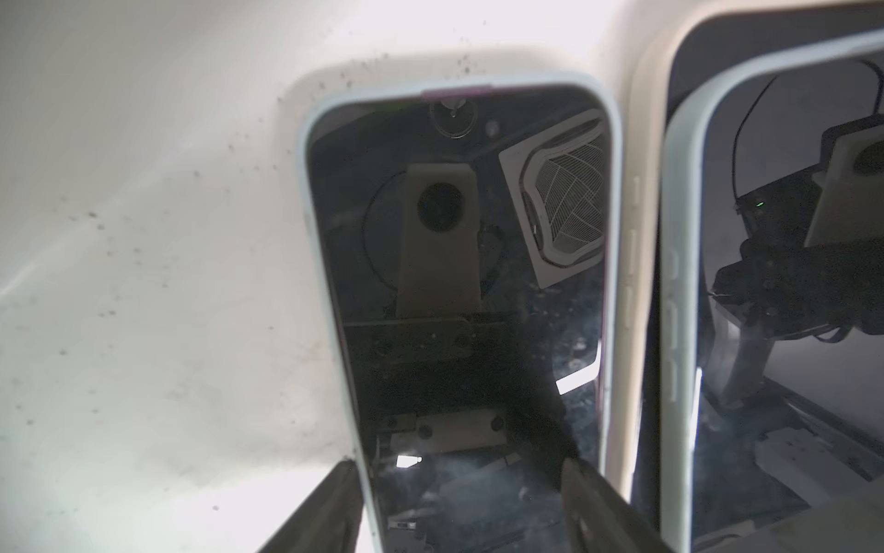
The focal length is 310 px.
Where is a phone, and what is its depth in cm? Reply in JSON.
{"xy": [437, 154], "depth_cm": 7.3}
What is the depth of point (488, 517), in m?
0.100
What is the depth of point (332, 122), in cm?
7.0
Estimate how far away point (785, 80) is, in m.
0.068
